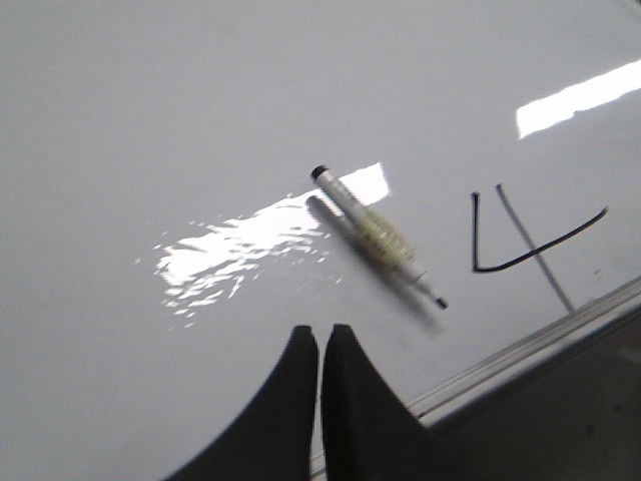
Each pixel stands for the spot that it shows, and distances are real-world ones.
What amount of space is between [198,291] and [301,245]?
0.077m

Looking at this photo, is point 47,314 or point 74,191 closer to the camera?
point 47,314

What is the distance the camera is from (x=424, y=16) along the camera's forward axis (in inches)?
19.38

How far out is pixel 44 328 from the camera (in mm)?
295

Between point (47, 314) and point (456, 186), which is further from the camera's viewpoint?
point (456, 186)

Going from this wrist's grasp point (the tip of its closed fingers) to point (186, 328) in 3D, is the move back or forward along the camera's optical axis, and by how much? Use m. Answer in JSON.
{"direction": "forward", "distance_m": 0.191}

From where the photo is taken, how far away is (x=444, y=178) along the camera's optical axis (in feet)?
1.300

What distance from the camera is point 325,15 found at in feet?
1.535

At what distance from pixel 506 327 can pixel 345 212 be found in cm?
13.5

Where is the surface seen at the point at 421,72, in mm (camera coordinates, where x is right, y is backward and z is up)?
(91, -452, 135)

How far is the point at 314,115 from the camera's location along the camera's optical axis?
1.338 ft

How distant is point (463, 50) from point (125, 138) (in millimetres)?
318

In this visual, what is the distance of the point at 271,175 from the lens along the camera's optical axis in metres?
0.373

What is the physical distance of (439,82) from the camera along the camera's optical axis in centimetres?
45.0

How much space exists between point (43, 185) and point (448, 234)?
28.7 centimetres

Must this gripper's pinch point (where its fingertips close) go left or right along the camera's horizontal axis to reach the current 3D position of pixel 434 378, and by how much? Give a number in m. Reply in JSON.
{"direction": "right", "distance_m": 0.072}

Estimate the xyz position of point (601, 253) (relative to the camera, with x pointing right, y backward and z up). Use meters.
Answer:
(0.214, -0.381, -0.025)

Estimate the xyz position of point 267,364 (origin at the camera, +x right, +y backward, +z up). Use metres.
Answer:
(-0.033, -0.304, -0.088)

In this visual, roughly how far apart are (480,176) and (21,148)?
1.125 ft

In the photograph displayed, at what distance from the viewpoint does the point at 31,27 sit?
0.403 m

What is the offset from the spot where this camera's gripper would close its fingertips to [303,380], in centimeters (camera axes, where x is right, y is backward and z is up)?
(-0.3, 3.0, 0.5)

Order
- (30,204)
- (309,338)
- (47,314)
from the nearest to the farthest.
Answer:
(309,338), (47,314), (30,204)

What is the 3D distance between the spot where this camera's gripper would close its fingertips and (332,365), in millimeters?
22

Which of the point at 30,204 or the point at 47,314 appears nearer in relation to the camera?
the point at 47,314

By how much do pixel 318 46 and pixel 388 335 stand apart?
266mm

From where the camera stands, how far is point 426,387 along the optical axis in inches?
12.27

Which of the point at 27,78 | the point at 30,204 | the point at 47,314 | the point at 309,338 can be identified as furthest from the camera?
the point at 27,78
